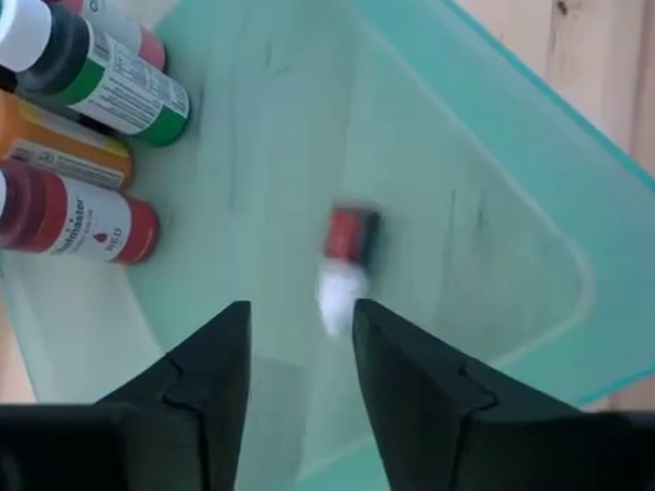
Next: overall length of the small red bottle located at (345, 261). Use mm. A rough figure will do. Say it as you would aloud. fifty-two millimetres
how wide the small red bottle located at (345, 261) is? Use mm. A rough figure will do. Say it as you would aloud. nineteen millimetres
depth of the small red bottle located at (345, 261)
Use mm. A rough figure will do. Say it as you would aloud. one hundred eighty-four millimetres
